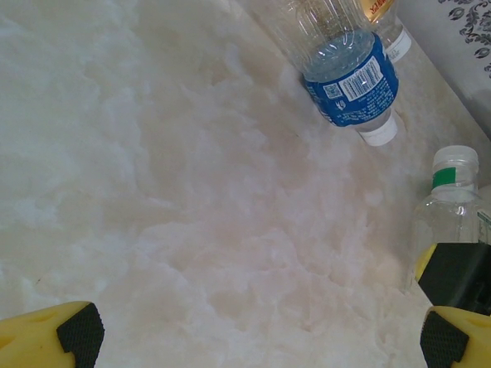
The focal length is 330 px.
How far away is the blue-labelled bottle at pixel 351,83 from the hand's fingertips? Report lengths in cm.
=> 19.1 cm.
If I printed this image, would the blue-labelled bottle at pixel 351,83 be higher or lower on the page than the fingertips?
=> Higher.
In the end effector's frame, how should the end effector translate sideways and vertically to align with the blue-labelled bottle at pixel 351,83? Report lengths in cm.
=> 6.4 cm to the right; 4.6 cm up.
